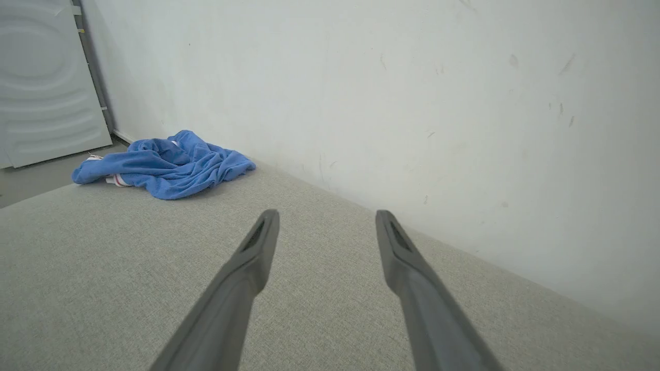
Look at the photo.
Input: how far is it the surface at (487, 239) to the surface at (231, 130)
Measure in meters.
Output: Approximately 0.738 meters
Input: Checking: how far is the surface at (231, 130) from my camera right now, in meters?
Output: Approximately 0.804 meters
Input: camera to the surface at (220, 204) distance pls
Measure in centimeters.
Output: Approximately 38.6 centimeters
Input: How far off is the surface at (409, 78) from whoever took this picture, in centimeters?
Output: Approximately 44.0 centimeters
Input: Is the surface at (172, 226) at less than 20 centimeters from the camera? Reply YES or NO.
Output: NO
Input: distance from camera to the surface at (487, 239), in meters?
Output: Approximately 0.460 meters
